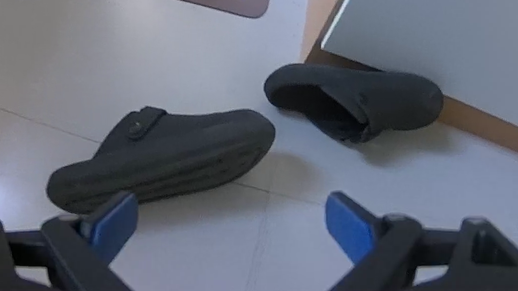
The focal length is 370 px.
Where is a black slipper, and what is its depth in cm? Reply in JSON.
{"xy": [155, 156], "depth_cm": 39.5}
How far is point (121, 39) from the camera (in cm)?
59.6
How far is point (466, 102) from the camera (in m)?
0.543
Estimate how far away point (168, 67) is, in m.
0.583
